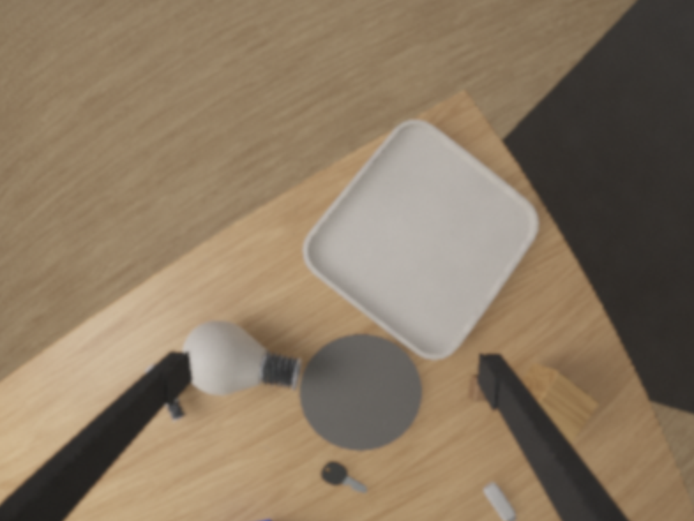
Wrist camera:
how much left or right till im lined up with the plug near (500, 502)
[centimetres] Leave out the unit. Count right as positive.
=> 12.1
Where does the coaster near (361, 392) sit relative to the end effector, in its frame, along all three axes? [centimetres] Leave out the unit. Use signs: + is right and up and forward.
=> 0.5, -10.5, 19.5
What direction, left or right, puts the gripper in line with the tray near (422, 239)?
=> right
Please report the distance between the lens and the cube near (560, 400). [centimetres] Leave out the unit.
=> 28.1
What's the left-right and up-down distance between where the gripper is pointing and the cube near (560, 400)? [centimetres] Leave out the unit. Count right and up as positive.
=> 15.0, -10.1
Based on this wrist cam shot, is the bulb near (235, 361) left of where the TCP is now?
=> yes
